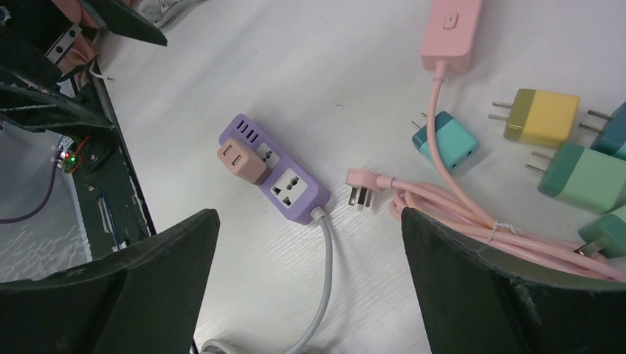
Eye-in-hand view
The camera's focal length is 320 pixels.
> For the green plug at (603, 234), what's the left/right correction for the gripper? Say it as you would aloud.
twenty centimetres to the right
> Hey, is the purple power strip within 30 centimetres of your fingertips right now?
yes
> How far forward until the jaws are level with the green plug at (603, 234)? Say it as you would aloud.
three centimetres
